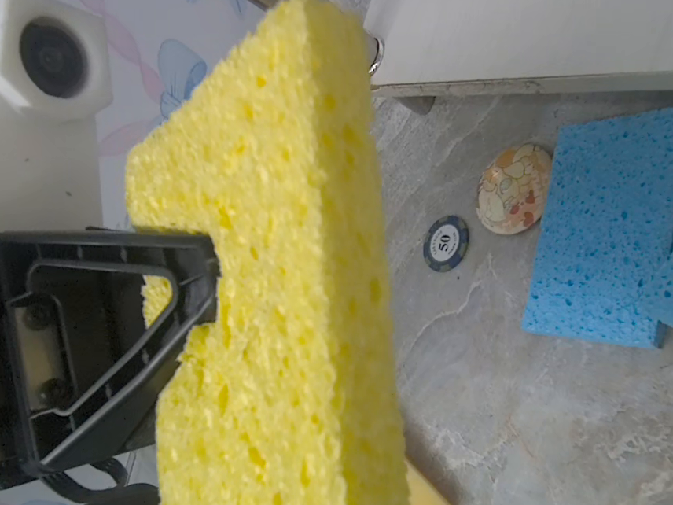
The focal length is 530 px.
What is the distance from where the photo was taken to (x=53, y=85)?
18.4 centimetres

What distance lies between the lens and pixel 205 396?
0.117 m

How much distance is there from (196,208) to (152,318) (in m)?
0.034

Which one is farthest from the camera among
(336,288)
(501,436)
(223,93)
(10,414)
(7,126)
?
(501,436)

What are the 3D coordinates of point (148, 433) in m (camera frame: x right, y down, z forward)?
(-0.057, 0.052, 0.157)

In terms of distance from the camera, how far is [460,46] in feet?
1.123

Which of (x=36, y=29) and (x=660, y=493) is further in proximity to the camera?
(x=660, y=493)

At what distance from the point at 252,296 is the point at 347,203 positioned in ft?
0.087

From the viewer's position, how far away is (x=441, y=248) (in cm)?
39.3

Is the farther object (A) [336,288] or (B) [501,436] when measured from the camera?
(B) [501,436]

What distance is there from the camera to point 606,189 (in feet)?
0.977

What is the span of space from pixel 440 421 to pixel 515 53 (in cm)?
22.0

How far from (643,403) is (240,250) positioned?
25.0cm

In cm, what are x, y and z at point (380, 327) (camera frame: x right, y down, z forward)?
(0.7, 1.3, 9.0)

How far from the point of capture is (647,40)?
0.251 m

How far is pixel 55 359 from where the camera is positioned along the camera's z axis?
0.153 m

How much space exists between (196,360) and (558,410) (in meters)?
0.245

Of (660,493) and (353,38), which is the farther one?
(660,493)

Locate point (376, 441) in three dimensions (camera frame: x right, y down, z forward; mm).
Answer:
(7, 30, 84)

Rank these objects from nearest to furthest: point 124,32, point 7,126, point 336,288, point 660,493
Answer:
point 336,288, point 7,126, point 660,493, point 124,32

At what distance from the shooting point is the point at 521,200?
34.9cm

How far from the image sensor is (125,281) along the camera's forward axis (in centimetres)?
16.8

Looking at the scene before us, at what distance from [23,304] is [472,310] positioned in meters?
0.277
